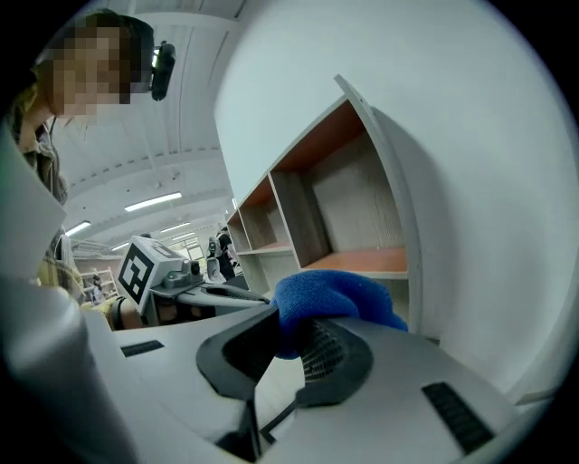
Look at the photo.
Prompt: is point x=369, y=282 further away than 0.2 meters from cam
Response: No

Prompt: Which sits closer to the camera, point x=265, y=195 or point x=332, y=264, in this frame?
Response: point x=332, y=264

Prompt: what is distance between point x=303, y=216 and point x=351, y=253
[metres] Digits only.
Response: 0.167

